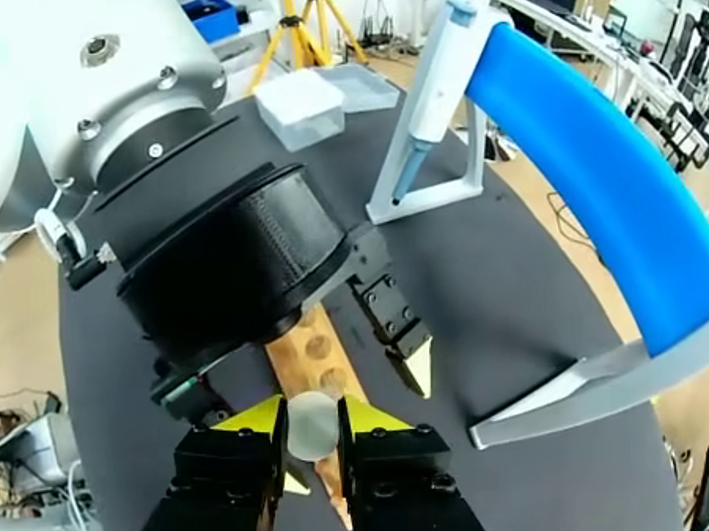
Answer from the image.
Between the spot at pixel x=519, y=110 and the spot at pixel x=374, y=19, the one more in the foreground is the spot at pixel x=519, y=110.
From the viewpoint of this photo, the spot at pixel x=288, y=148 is 476 millimetres away.
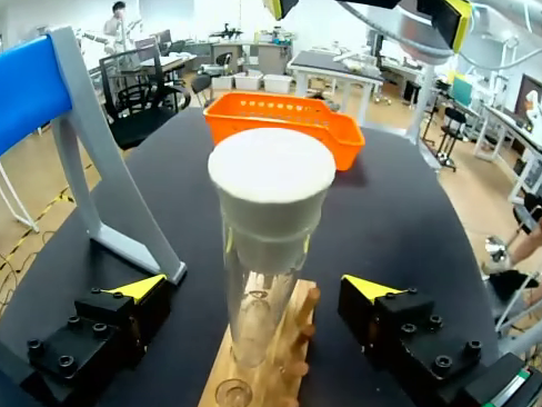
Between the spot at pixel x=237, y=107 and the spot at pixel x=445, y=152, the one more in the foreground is the spot at pixel x=237, y=107.
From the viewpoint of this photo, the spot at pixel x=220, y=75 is 2189 millimetres away.
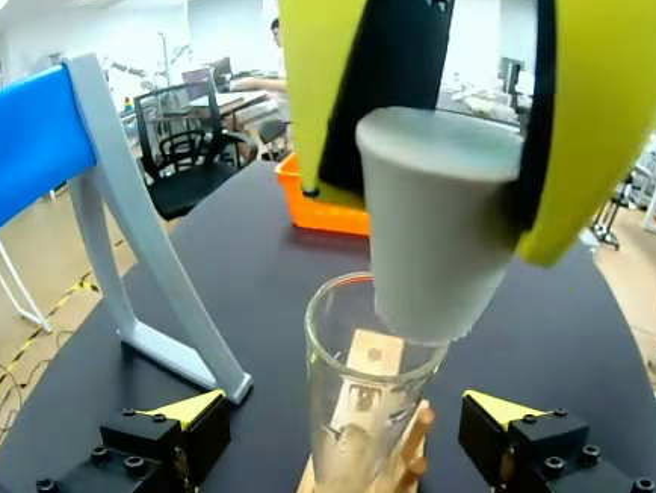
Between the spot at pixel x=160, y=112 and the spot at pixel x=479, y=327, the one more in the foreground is the spot at pixel x=479, y=327.
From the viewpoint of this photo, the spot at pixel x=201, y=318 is 190 millimetres away.
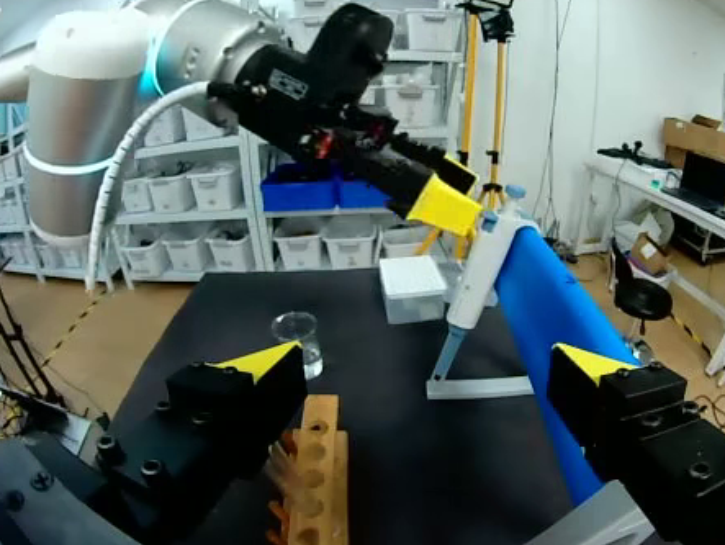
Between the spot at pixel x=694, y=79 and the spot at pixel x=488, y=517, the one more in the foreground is the spot at pixel x=488, y=517.
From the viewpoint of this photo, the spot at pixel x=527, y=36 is 1793 millimetres away.
